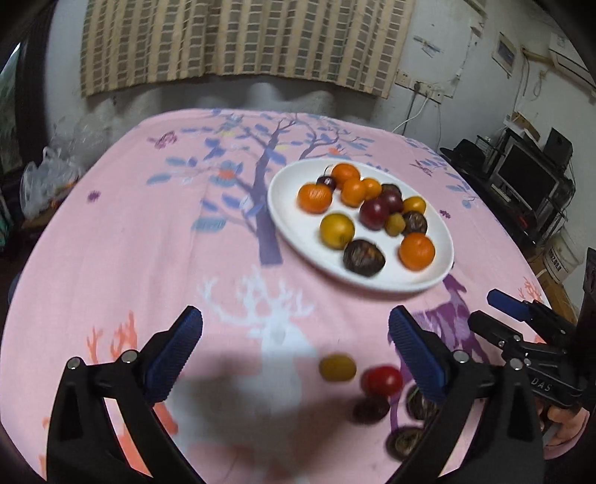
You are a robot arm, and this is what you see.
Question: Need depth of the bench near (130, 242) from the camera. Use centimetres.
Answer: Somewhere near 20.7 cm.

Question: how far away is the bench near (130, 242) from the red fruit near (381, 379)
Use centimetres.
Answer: 27.9 cm or so.

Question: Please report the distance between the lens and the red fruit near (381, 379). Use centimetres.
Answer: 14.5 cm.

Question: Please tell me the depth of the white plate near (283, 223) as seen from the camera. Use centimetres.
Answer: About 23.1 cm from the camera.

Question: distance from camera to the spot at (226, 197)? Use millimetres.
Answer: 290 mm, roughly.

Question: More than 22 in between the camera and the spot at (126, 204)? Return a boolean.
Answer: false

